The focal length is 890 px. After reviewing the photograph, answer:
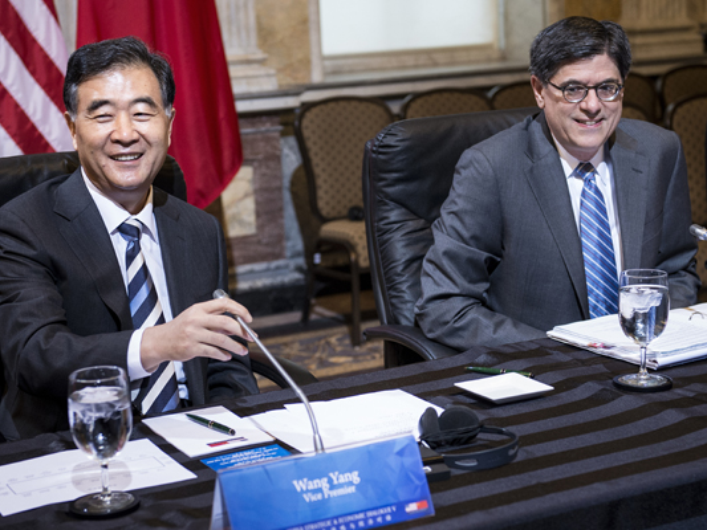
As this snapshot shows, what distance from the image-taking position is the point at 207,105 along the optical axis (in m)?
3.65

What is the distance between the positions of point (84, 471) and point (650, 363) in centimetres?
98

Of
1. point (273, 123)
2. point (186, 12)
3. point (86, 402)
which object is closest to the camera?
point (86, 402)

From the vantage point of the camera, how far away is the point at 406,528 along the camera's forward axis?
1.04 metres

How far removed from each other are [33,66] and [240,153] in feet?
3.10

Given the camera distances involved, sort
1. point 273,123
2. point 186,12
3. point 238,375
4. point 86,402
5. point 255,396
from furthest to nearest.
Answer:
point 273,123, point 186,12, point 238,375, point 255,396, point 86,402

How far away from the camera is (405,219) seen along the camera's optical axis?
231 cm

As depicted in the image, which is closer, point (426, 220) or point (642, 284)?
point (642, 284)

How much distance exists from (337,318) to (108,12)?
7.08 feet

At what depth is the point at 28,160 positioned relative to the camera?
2.00m

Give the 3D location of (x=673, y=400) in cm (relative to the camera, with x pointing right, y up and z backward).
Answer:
(51, -22, -144)

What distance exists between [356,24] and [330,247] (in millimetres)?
1502

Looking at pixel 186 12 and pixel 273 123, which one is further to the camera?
pixel 273 123

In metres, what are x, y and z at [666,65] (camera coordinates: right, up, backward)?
(2.13, 1.36, -6.10)

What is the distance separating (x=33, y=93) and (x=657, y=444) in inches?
103

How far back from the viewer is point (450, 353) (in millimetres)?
1992

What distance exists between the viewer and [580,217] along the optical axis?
217 cm

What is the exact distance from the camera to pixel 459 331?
1.99m

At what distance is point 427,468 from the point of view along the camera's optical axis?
1.19 m

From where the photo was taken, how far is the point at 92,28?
3.32 meters

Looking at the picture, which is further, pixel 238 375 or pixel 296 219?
pixel 296 219

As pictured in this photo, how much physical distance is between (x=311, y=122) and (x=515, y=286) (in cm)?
275

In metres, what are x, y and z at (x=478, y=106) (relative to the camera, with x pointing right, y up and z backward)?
(0.72, 0.92, -5.17)
